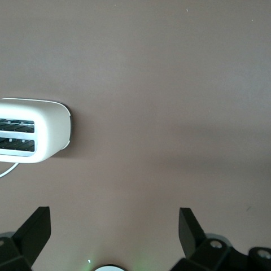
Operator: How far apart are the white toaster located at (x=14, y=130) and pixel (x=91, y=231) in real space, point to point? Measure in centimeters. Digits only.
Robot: 38.9
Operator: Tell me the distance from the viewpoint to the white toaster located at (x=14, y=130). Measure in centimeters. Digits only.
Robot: 48.5
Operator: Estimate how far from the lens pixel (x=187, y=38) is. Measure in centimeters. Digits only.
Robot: 57.1
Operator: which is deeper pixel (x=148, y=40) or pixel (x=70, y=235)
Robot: pixel (x=70, y=235)
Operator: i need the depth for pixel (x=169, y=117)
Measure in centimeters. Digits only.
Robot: 60.8
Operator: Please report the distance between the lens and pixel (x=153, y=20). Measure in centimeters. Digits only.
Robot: 56.4
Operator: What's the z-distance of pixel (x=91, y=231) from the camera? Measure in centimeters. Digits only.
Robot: 67.5
